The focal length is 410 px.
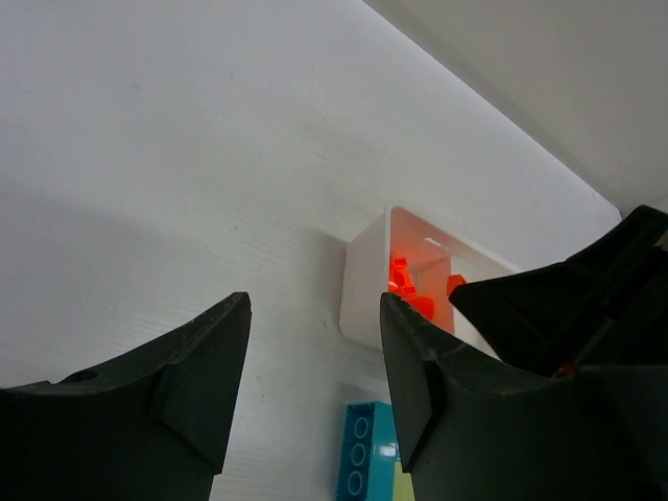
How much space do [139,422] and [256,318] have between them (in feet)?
0.660

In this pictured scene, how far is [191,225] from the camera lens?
0.260 metres

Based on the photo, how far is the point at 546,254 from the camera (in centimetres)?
54.6

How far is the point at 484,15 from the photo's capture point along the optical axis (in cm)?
51.8

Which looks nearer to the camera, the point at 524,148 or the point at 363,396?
the point at 363,396

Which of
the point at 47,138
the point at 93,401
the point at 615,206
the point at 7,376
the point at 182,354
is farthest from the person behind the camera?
the point at 615,206

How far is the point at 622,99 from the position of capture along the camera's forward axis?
0.608 m

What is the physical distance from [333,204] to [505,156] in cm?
35.2

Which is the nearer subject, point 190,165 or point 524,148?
point 190,165

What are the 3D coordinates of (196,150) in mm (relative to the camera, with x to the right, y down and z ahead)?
(-97, -73, 283)

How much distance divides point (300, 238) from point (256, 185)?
51mm

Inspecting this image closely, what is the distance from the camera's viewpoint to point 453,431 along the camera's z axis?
0.217 feet

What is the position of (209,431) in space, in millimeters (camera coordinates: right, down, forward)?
(-32, 43, 100)

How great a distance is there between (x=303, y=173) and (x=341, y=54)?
0.575 ft

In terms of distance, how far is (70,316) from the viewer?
0.204 meters

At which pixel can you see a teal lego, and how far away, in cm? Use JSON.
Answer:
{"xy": [365, 449], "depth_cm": 25.0}

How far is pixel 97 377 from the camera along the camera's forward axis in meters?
0.072

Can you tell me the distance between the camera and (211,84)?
0.311 meters
